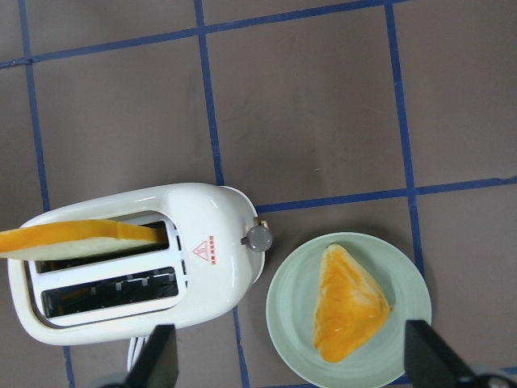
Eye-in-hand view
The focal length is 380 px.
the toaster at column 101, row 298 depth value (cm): 38.5
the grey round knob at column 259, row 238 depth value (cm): 34.3
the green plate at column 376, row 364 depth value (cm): 47.2
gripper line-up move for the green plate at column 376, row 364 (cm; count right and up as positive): (13.3, -19.0)
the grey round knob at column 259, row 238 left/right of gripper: left
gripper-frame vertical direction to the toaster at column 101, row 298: down
